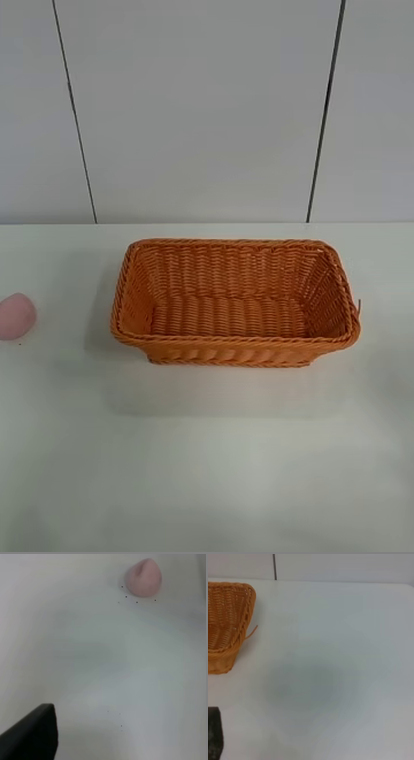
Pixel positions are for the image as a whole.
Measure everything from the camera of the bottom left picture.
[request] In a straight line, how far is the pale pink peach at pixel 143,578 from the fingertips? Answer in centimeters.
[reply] 35.4
